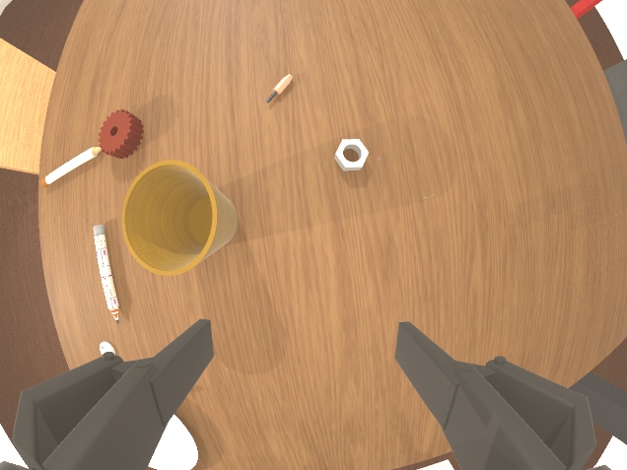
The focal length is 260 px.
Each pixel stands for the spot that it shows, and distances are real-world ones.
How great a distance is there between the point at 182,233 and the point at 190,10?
0.939ft

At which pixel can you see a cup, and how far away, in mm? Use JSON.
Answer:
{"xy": [175, 218], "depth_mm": 206}

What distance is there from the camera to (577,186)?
240mm

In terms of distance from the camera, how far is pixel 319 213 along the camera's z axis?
9.20 inches

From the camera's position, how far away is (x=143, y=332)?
23.3cm

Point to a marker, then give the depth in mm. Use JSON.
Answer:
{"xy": [105, 270], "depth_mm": 219}

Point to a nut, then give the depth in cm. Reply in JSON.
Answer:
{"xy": [355, 147], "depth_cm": 22.5}

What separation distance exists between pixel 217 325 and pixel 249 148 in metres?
0.17

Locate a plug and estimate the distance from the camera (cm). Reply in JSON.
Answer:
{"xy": [280, 87], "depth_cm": 22.2}

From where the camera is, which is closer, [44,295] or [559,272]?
[559,272]

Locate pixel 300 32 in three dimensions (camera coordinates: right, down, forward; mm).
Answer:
(-14, -220, 228)

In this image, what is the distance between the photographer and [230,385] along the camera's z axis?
0.775 feet

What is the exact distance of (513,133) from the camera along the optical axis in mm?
236

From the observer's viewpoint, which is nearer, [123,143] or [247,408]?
[123,143]

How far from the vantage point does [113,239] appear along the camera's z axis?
0.23 metres

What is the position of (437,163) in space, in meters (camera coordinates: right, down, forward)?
(0.122, -0.071, 0.235)

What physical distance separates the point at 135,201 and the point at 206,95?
5.60 inches

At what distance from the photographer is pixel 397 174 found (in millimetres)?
234

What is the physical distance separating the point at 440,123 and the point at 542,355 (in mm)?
343

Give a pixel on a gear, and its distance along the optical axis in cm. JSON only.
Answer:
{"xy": [124, 136], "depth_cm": 20.3}

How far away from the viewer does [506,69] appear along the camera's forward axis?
23.4 centimetres
